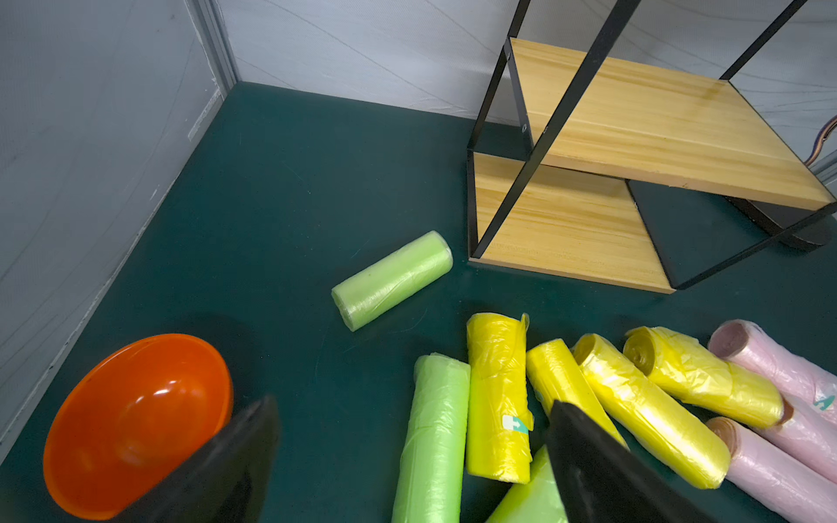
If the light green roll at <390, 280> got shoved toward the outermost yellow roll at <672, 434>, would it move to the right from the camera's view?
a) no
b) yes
b)
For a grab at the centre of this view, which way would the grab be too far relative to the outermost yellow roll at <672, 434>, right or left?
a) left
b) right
a)
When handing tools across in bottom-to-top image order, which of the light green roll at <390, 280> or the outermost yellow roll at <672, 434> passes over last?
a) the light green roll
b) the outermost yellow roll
a)
